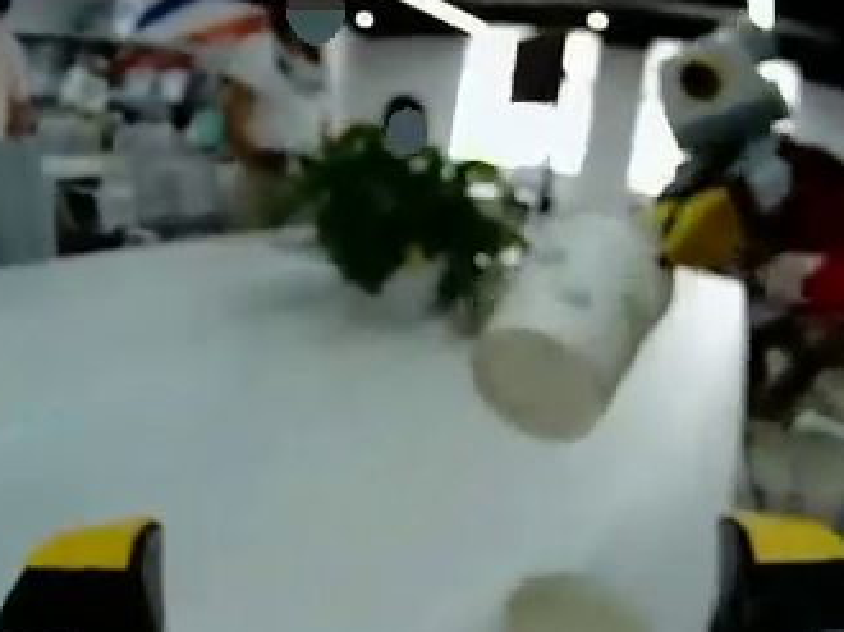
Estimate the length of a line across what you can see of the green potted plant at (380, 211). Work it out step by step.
Actual size ≈ 35.6 cm
Opposite edges: (294, 183), (503, 253)
Size in the image = √((503 − 294)² + (253 − 183)²) = 220 px
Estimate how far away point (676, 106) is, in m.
0.290
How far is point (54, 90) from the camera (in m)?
3.731
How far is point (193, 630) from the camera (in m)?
0.272
